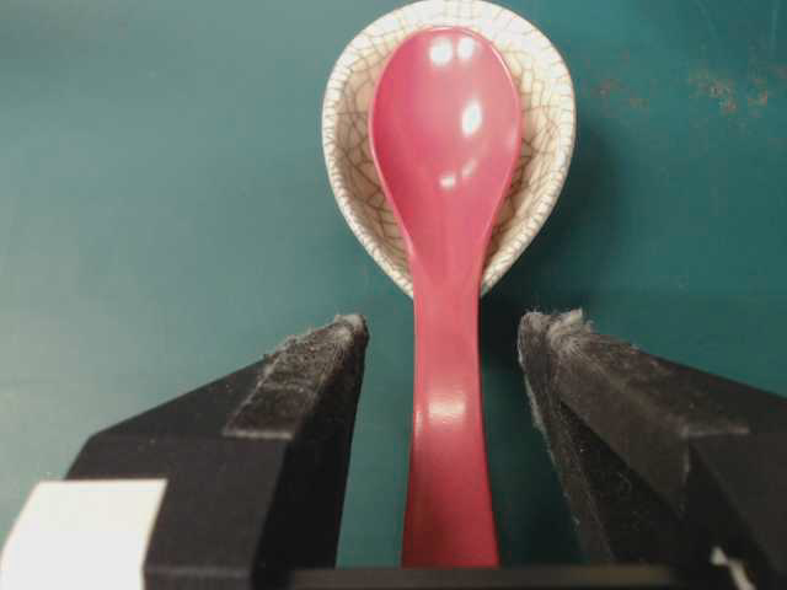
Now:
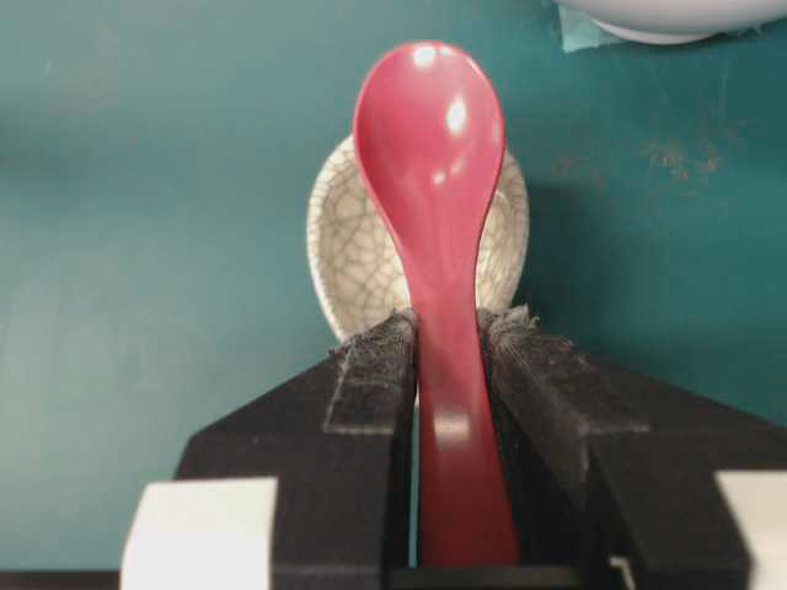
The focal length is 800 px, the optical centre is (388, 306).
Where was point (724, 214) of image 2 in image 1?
[775, 149]
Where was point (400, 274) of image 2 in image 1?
hidden
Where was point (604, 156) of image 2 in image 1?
[646, 81]
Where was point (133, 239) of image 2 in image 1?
[116, 130]
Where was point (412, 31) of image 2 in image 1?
out of view
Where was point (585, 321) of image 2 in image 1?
[623, 250]
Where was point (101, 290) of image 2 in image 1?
[75, 182]
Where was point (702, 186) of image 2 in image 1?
[752, 119]
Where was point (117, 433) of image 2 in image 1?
[83, 338]
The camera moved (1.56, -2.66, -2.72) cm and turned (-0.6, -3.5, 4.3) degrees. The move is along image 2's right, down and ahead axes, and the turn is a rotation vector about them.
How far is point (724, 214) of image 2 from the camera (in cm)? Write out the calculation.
In image 1: (775, 149)
Lens distortion: small
Without the rotation = (775, 149) rotated by (0.6, 3.5, -4.3) degrees = (824, 104)
Shift in y = 104 − 214 = -110 px
Pixels from centre = 104 − 306 = -202 px
Depth = (focal length × move down − pixels from centre × move ahead) ÷ shift = (800 × (-2.66) − (-202) × (-2.72)) ÷ (-110) = (-2128 − 549.44) ÷ (-110) = -2677.44 ÷ (-110) = 24.3 cm
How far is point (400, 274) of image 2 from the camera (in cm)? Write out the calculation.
In image 1: hidden, so can't triangulate
Depth ≈ 24.0 cm
